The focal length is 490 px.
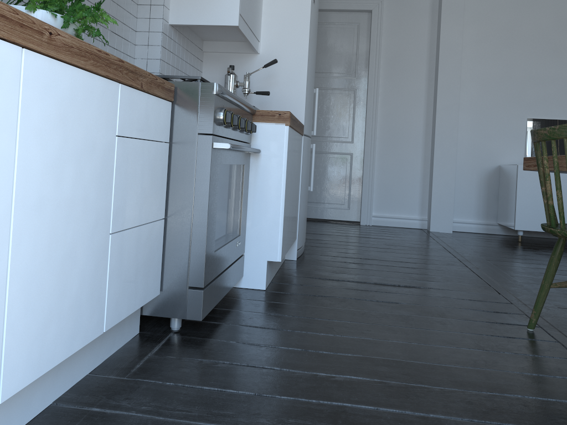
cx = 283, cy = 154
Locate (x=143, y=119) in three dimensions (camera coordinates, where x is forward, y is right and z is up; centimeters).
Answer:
(148, -43, 11)

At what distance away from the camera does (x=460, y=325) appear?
2.00 meters

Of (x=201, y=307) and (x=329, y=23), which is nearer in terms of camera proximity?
(x=201, y=307)

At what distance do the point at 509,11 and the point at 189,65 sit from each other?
3828 mm

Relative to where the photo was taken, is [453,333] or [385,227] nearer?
[453,333]

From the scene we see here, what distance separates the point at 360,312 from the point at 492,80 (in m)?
3.90

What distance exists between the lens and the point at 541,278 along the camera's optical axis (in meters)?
3.02

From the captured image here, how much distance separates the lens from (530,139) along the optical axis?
5.10 metres

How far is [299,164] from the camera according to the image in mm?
3068

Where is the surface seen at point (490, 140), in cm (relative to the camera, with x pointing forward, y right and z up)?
(517, 220, 15)

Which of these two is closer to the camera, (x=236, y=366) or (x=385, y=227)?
(x=236, y=366)

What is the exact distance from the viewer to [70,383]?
128 centimetres

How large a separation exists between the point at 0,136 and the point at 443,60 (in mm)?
4808

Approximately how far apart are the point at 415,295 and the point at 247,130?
1.18 metres

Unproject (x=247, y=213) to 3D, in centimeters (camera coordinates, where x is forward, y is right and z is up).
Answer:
(240, -18, -29)

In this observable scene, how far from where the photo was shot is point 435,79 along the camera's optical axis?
205 inches

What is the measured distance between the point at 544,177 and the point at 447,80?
335 cm

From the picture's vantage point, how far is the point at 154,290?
1650 mm

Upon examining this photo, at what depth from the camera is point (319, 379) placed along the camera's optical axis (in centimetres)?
142

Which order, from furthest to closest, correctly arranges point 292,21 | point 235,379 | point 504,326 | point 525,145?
point 525,145 → point 292,21 → point 504,326 → point 235,379

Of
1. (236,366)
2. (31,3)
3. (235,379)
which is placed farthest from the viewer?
(236,366)

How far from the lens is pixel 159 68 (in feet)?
8.29

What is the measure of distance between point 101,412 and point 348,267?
6.70ft
